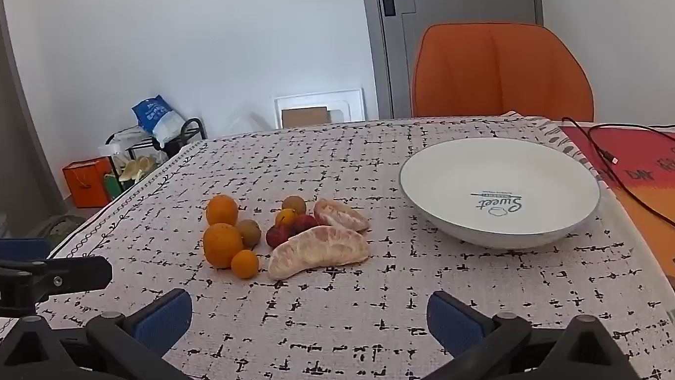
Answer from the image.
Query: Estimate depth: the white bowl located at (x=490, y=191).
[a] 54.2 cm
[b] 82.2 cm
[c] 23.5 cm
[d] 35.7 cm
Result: d
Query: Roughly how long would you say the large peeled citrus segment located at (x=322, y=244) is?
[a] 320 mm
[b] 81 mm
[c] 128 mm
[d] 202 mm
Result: b
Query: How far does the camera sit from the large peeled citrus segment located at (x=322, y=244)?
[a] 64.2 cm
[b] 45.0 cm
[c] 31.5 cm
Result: c
